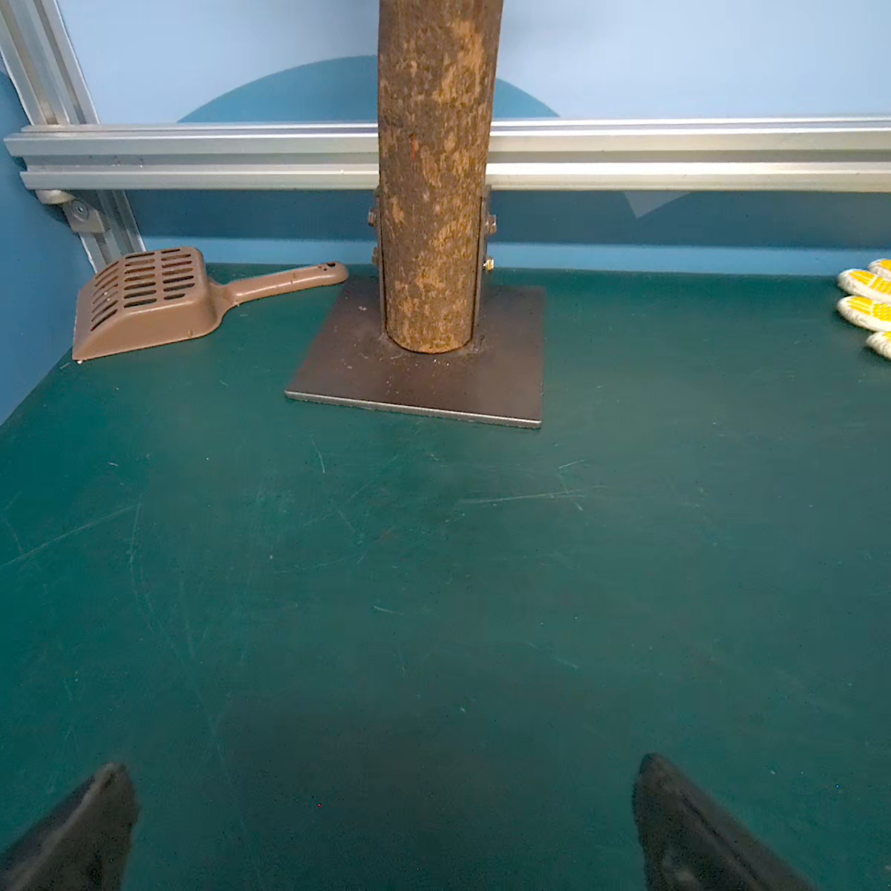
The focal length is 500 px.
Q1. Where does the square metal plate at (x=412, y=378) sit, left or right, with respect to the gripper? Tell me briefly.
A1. To reach the square metal plate at (x=412, y=378), the hand has to go right.

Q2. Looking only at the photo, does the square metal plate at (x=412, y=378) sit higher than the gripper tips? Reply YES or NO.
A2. YES.

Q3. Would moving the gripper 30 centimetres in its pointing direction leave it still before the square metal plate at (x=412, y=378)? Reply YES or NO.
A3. NO.

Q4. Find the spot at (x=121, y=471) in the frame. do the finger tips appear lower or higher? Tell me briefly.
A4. The finger tips are lower in the frame.

